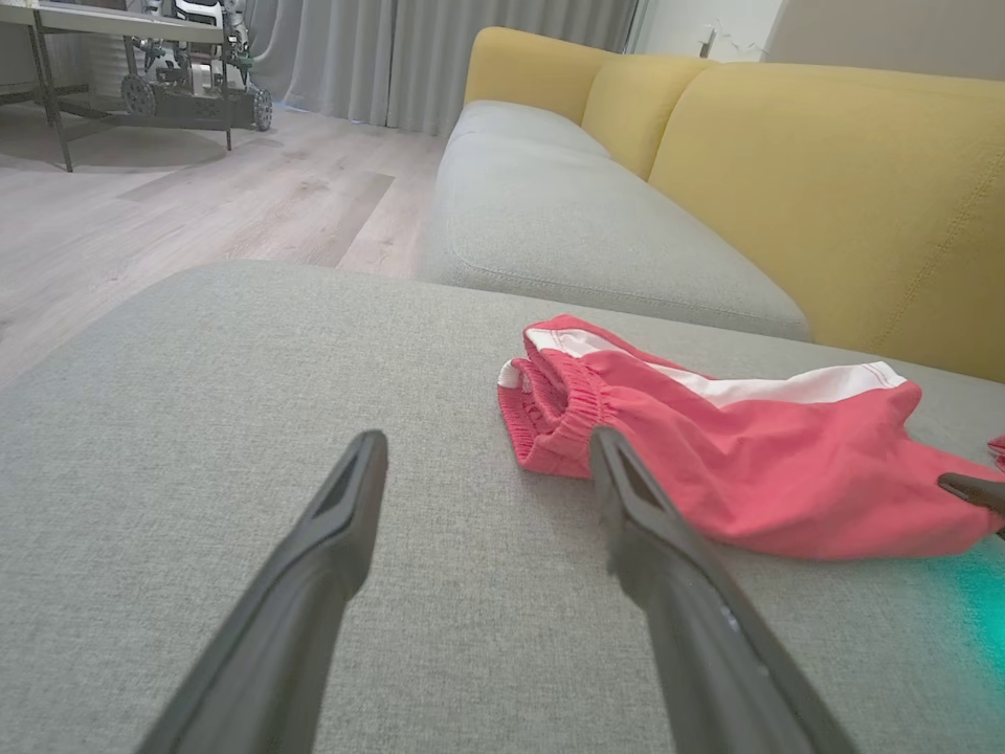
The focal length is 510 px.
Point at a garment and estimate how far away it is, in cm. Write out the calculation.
Pixel: (789, 464)
Opposite edges: (501, 409), (939, 475)
Size in the image = sqrt((939 - 501)^2 + (475 - 409)^2) = 443 px
True size: about 25.8 cm
Distance from the camera = focal length * true size / size in the image = 510 * 25.8 / 443 = 29.7 cm
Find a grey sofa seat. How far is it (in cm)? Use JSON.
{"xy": [30, 584], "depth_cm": 19.1}
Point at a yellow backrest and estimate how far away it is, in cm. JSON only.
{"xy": [933, 200], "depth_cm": 62.0}
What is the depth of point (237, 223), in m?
1.52
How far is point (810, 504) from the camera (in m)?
0.25
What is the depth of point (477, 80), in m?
2.59
